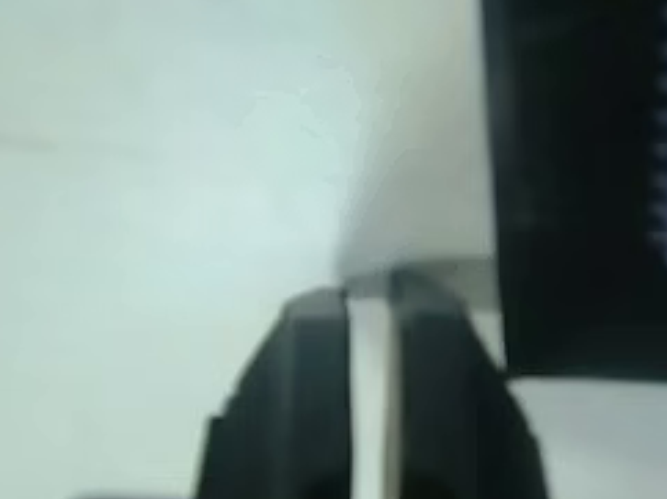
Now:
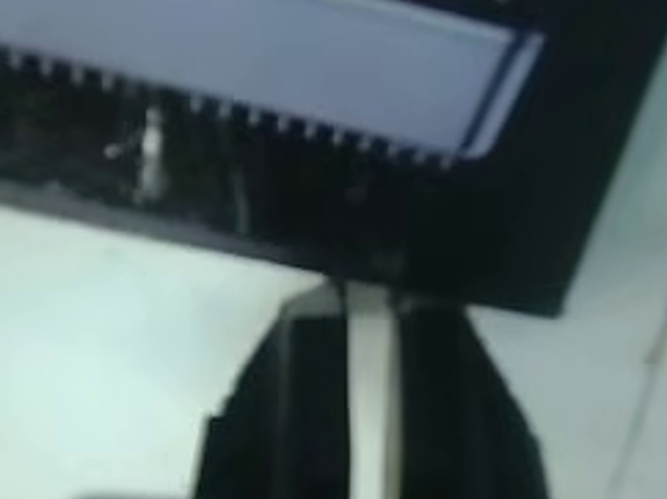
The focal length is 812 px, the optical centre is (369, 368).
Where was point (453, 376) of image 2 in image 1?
on the gripper
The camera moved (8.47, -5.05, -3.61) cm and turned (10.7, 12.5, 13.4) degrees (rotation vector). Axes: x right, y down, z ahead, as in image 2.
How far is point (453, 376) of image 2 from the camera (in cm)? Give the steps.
In image 1: it moves with the camera, so can't triangulate
Depth: about 8.2 cm
